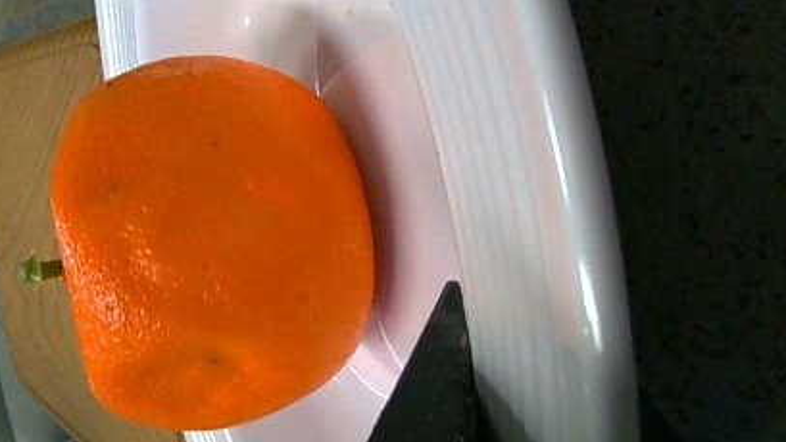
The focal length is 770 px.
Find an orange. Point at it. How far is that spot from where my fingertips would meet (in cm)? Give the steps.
Where the fingertips would meet: pixel (477, 302), depth: about 10.0 cm
Orange: pixel (210, 198), depth: about 13.2 cm
Ahead = object depth - fingertip depth = 13.2 - 10.0 = 3.2 cm
Right of the fingertips: about -4.3 cm
Down from the fingertips: about -1.1 cm
Straight-line distance = sqrt(ahead^2 + right^2 + down^2) = sqrt(3.2^2 + (-4.3)^2 + (-1.1)^2) = 5.5 cm
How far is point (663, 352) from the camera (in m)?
0.13
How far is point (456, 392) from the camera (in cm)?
7.8
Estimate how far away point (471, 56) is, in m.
0.07
